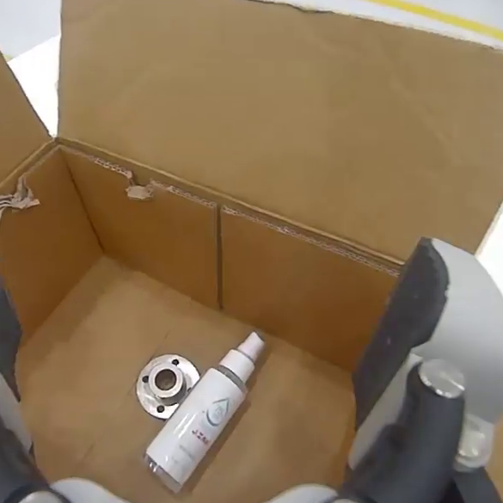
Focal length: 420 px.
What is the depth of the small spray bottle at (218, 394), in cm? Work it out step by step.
Real span ≈ 13.0 cm
Endpoints: (158, 476), (260, 339)
Apparent span = √((260 - 158)² + (476 - 339)²) = 171 px
Distance from the camera = focal length × real span / apparent span = 420 × 13.0 / 171 = 31.9 cm
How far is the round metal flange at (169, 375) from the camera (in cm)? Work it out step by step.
Real span ≈ 5.3 cm
Endpoints: (144, 408), (183, 357)
Apparent span = √((183 - 144)² + (408 - 357)²) = 64 px
Distance from the camera = focal length × real span / apparent span = 420 × 5.3 / 64 = 34.8 cm
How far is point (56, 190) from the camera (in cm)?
35.9
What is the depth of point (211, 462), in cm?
32.8
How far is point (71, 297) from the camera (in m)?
0.423
